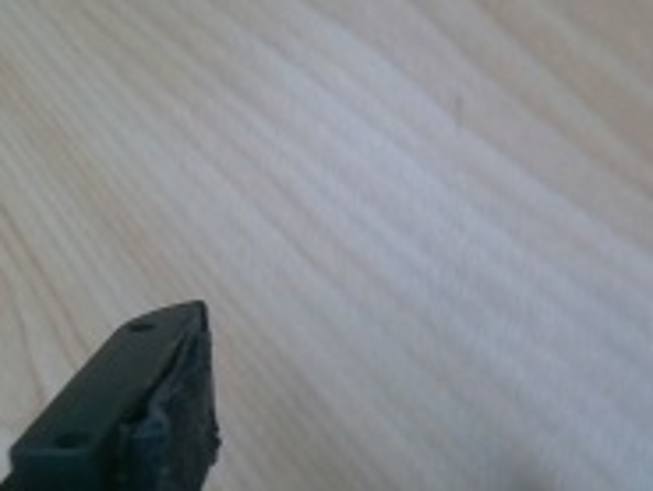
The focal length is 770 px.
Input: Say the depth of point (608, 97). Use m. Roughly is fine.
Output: Maybe 0.17m.
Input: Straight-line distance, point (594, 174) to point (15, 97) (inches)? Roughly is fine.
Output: 5in
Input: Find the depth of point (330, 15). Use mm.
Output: That's 178mm.
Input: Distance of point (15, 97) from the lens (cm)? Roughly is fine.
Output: Approximately 17cm.
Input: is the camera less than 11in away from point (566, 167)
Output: yes
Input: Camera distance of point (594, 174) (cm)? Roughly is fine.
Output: 16cm.
